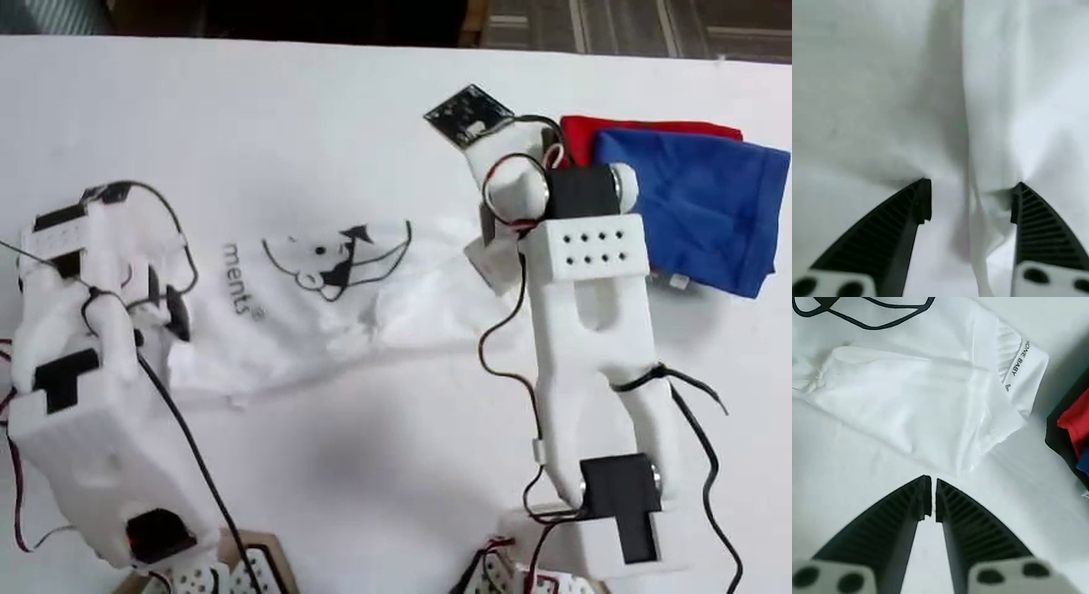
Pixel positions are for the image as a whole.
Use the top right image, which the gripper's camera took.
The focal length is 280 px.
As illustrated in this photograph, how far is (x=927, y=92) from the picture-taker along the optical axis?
108 millimetres

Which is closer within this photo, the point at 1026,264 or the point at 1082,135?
the point at 1026,264

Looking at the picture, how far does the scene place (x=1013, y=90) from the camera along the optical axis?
11.1cm

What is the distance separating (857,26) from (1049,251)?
9.4 centimetres

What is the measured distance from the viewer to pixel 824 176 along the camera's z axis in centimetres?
12.3

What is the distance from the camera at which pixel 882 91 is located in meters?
0.10

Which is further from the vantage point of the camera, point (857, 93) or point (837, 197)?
point (837, 197)

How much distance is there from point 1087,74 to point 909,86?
0.07 m

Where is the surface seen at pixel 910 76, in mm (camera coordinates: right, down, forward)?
(-11, -26, 102)

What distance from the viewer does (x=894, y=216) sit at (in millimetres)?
104

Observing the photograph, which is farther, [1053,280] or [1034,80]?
[1034,80]

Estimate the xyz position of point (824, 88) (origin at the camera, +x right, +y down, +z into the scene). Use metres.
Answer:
(-0.042, -0.022, 0.102)

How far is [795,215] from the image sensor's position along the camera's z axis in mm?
134

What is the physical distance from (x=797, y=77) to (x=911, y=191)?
0.06m

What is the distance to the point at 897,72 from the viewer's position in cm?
10.1

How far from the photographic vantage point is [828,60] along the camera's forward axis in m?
0.10
